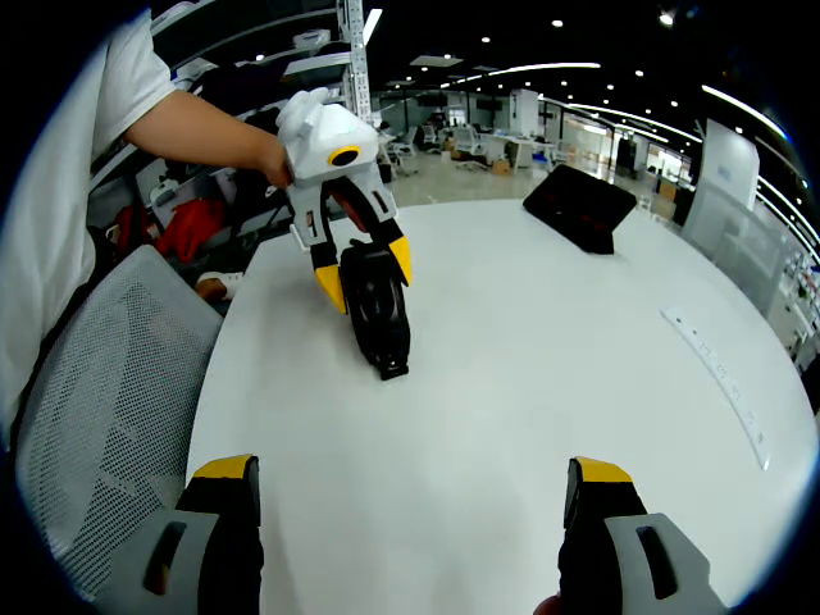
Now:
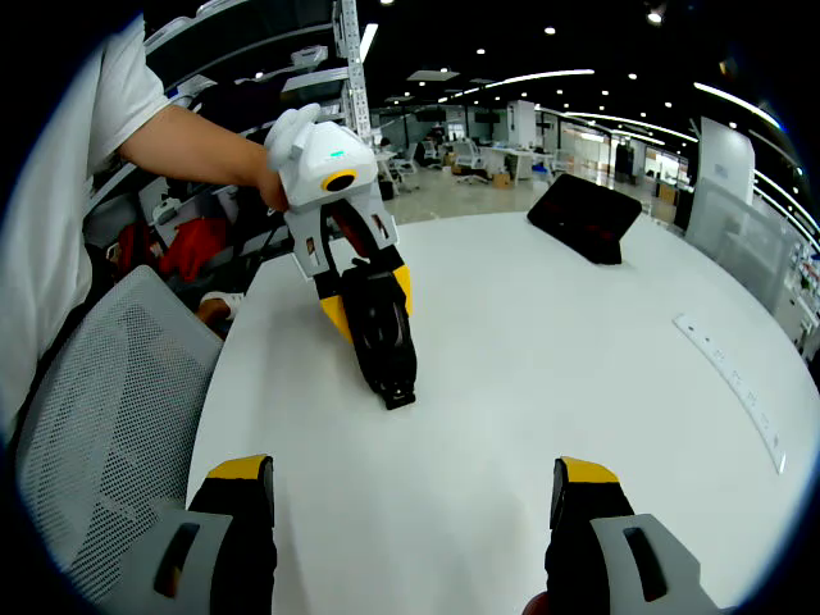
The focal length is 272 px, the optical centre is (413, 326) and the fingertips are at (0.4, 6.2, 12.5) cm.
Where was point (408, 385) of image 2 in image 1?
[402, 358]
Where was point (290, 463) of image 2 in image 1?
[286, 435]
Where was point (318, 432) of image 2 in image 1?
[314, 403]
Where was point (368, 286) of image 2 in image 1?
[365, 264]
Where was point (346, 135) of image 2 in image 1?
[351, 115]
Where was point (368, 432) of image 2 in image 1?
[361, 404]
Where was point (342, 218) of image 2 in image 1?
[342, 195]
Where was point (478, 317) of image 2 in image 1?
[472, 297]
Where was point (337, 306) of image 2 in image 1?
[334, 279]
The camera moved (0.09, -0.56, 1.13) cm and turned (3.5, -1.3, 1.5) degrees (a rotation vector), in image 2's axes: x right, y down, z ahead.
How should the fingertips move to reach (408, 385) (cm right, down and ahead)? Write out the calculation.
In image 1: (402, 358)
Lens distortion: small
Corrected for the turn = (402, 358) rotated by (-3.5, 1.3, -1.5) degrees = (409, 375)
Shift in y = 375 - 385 = -10 px
Pixels from centre = 375 - 326 = 49 px
Depth = (focal length * move down - pixels from centre * move ahead) / shift = (272 * (-0.56) - 49 * 1.13) / (-10) = (-152.32 - 55.37) / (-10) = -207.69 / (-10) = 20.8 cm
Right of the camera = (x - centre x) * depth / focal length = (408 - 413) * 20.8 / 272 = -0.4 cm
Down from the camera = (y - centre y) * depth / focal length = (385 - 326) * 20.8 / 272 = 4.5 cm
From the fingertips = (right, down, depth) - fingertips = (-0.4, 4.5, 20.8) - (0.4, 6.2, 12.5) = (-0.8, -1.7, 8.3) cm
If I closed now, would that point be between the fingertips? no
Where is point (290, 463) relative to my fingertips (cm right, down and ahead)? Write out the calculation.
In image 1: (286, 435)
Lens distortion: too large to triangulate
Estimated depth ~ 17.1 cm
Right of the camera ~ -9.3 cm
Down from the camera ~ 10.3 cm
From the fingertips = (right, down, depth) - fingertips = (-9.3, 10.3, 17.1) - (0.4, 6.2, 12.5) = (-9.7, 4.1, 4.6) cm
If I closed now, would that point be between the fingertips? no
